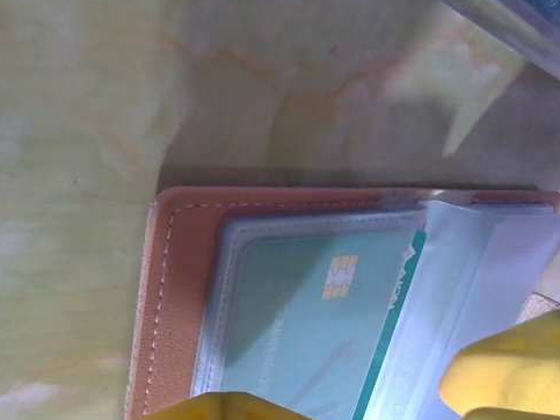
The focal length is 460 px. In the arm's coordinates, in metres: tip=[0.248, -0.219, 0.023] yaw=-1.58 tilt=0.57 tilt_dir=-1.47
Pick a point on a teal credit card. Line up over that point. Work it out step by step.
Teal credit card: at (312, 321)
Where the gripper would land: (217, 379)
Gap right in the image: about 0.025 m
Gap up in the image: about 0.007 m
Image right, in the arm's axes = (cos(yaw), sin(yaw)) = (cos(-1.58), sin(-1.58)) = (-0.009, -1.000)
Image up, in the arm's axes = (-sin(yaw), cos(yaw)) = (1.000, -0.009)
Move = gap right * image right + gap up * image up = 0.025 * (-0.009, -1.000) + 0.007 * (1.000, -0.009) = (0.007, -0.025) m
Target = tip + move = (0.248, -0.219) + (0.007, -0.025) = (0.255, -0.244) m
Length of the move = sqrt(0.007^2 + (-0.025)^2) = 0.026 m
Lined up already (within 0.02 m)? 0.026 >= 0.02, so no
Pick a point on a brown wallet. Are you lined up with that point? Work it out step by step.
Brown wallet: at (171, 316)
Where the gripper would land: (217, 379)
Gap right in the image: about -0.008 m
Gap up in the image: about 0.017 m
Image right, in the arm's axes = (cos(yaw), sin(yaw)) = (cos(-1.58), sin(-1.58)) = (-0.009, -1.000)
Image up, in the arm's axes = (-sin(yaw), cos(yaw)) = (1.000, -0.009)
Move = gap right * image right + gap up * image up = -0.008 * (-0.009, -1.000) + 0.017 * (1.000, -0.009) = (0.017, 0.008) m
Target = tip + move = (0.248, -0.219) + (0.017, 0.008) = (0.265, -0.211) m
Length of the move = sqrt(0.017^2 + 0.008^2) = 0.019 m
Lined up (within 0.02 m)? 0.019 < 0.02, so yes
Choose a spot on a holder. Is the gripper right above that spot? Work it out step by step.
Holder: at (521, 20)
Where the gripper would land: (217, 379)
Gap right in the image: about 0.083 m
Gap up in the image: about 0.071 m
Image right, in the arm's axes = (cos(yaw), sin(yaw)) = (cos(-1.58), sin(-1.58)) = (-0.009, -1.000)
Image up, in the arm's axes = (-sin(yaw), cos(yaw)) = (1.000, -0.009)
Move = gap right * image right + gap up * image up = 0.083 * (-0.009, -1.000) + 0.071 * (1.000, -0.009) = (0.070, -0.084) m
Target = tip + move = (0.248, -0.219) + (0.070, -0.084) = (0.318, -0.303) m
Length of the move = sqrt(0.070^2 + (-0.084)^2) = 0.109 m
Lined up (within 0.02 m)? 0.109 >= 0.02, so no
